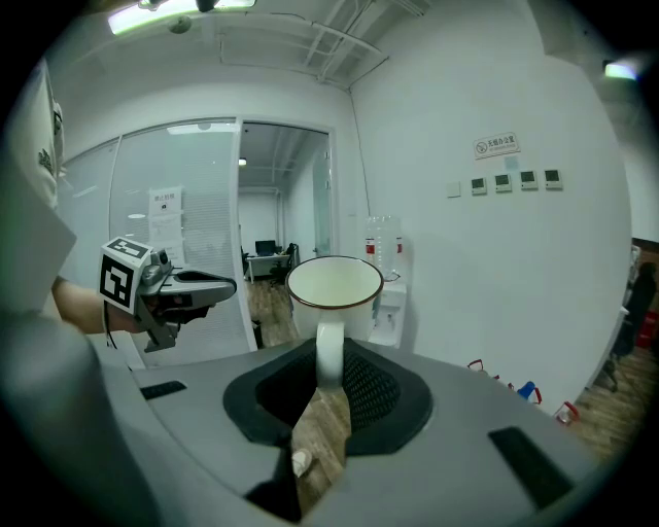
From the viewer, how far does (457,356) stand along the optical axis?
2.478 ft

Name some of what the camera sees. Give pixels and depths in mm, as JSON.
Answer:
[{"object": "cup", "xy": [336, 283], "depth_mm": 135}]

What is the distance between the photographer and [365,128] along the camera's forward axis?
126.9 cm

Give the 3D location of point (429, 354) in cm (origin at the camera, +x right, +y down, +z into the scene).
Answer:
(74.4, 69.4, 95.1)

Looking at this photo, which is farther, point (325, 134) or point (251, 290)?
point (251, 290)

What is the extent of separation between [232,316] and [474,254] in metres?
1.824

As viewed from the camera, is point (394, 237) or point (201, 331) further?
point (201, 331)

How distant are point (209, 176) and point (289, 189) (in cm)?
336.8

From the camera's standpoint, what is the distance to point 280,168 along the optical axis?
145.20 inches

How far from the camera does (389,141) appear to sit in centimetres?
106.5

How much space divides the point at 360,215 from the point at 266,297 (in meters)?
2.557

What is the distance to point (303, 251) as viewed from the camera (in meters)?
3.569

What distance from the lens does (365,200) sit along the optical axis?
4.773 ft

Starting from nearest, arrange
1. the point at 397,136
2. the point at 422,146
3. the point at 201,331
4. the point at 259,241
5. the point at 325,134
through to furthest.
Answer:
1. the point at 422,146
2. the point at 397,136
3. the point at 201,331
4. the point at 325,134
5. the point at 259,241

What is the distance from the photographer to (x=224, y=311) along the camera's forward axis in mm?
1174

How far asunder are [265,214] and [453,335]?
4902 millimetres

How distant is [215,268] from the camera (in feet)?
3.717

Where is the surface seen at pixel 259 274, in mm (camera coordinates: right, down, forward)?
(-2099, 356, 4372)
